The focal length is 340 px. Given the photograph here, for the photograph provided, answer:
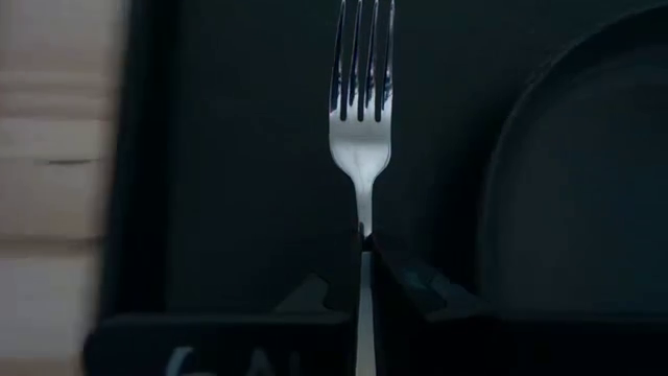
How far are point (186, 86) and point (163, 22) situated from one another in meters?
0.037

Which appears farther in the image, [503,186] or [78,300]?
[503,186]

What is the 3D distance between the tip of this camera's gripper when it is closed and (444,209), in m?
0.076

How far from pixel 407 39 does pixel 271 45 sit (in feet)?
0.241

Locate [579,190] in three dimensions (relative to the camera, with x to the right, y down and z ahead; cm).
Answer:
(12.8, 0.0, 17.7)

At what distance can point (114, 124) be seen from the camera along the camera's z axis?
160mm

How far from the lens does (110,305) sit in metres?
0.147

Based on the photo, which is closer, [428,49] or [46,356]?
[46,356]

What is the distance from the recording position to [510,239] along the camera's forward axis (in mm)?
166

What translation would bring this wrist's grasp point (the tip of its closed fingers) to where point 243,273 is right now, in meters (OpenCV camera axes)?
(-0.055, 0.020, 0.053)

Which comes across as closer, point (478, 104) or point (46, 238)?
point (46, 238)

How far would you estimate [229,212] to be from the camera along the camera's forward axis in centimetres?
16.3

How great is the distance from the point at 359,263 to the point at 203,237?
0.104 m

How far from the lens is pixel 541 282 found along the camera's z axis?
0.164m

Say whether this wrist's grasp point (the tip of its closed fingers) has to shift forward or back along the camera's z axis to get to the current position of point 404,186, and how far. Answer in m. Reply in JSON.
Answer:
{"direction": "forward", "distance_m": 0.063}

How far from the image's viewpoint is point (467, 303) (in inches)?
2.48

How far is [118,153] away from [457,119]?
0.560 ft

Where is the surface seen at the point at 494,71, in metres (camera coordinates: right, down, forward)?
(0.088, -0.067, 0.187)

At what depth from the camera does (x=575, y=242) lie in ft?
0.555

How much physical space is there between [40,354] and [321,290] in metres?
0.141

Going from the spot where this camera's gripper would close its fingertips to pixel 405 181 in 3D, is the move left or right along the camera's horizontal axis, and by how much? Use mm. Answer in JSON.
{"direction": "right", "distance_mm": 25}

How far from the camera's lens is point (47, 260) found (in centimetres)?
14.7

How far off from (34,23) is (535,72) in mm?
263

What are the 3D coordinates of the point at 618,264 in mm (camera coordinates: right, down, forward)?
(143, 37, 170)

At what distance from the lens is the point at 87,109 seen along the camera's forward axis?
0.159 m
